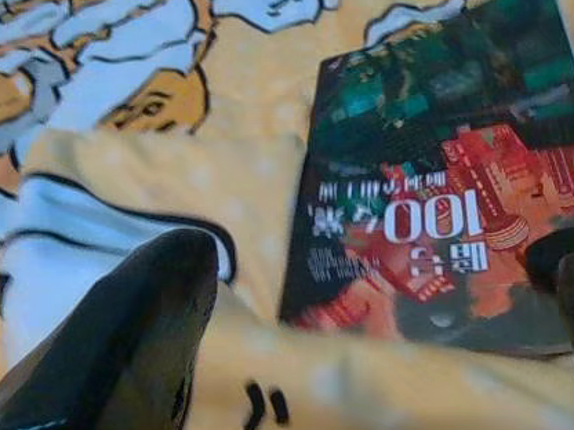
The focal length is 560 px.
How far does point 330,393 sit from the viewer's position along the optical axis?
0.175 metres

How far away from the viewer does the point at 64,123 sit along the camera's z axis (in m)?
0.430

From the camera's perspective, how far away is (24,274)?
0.687ft

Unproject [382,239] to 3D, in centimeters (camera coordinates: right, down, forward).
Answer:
(4.2, 1.0, 24.0)

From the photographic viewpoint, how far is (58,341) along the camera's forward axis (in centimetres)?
7.0

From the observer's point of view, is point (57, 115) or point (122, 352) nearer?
point (122, 352)

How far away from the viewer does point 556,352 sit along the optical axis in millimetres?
186

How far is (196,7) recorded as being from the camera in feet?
1.729

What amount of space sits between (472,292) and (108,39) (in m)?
0.441

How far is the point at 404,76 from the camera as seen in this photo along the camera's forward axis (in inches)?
12.13

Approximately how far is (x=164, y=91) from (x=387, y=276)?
0.866 feet

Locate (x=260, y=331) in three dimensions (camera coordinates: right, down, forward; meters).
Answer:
(-0.009, 0.039, 0.190)

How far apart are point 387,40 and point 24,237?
0.856 feet

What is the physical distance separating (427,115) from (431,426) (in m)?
0.164

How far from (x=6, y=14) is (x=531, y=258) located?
0.656 m

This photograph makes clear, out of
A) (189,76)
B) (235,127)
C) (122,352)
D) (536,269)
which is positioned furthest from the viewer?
(189,76)

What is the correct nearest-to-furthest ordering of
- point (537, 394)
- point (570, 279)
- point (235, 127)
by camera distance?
point (570, 279) → point (537, 394) → point (235, 127)

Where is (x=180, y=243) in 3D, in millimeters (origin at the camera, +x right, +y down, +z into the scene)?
(-18, 5, 97)

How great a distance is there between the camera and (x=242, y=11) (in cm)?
48.8

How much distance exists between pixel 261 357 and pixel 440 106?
16.7 centimetres

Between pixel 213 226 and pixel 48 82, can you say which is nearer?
pixel 213 226

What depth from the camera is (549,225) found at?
0.215 m

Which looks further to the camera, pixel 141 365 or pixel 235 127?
pixel 235 127
